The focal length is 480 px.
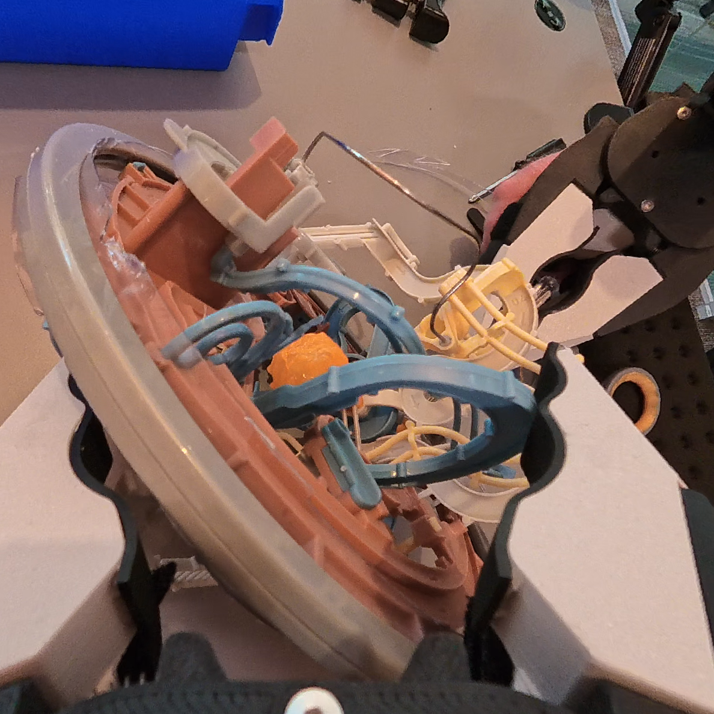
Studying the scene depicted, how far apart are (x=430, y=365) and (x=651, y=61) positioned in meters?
0.533

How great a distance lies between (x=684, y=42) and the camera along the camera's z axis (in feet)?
7.567

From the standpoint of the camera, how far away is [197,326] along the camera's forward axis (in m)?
0.095

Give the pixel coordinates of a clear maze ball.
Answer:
[91, 327]

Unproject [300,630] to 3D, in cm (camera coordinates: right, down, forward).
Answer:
(-1.0, 4.7, 7.9)

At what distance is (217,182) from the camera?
99 mm

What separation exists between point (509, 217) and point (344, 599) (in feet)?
0.774

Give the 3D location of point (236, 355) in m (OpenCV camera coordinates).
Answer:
(-0.029, 0.000, 0.109)

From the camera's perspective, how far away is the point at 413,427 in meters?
0.163

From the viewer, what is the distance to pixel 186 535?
0.077m

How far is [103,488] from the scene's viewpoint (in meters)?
0.077

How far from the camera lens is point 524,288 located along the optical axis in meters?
0.191

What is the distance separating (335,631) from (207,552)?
26 mm

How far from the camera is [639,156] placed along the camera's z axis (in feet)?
0.798
